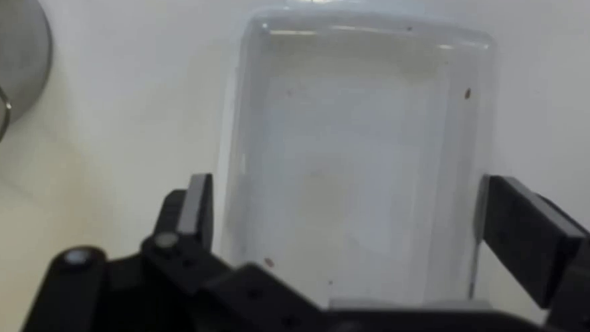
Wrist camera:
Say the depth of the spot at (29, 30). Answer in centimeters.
20.4 centimeters
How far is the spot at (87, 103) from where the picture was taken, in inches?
8.9 inches
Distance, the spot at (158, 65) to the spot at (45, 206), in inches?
3.5 inches
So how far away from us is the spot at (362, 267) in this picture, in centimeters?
22.2 centimeters
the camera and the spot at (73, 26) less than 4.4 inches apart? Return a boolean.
false
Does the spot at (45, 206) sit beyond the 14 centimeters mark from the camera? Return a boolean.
true
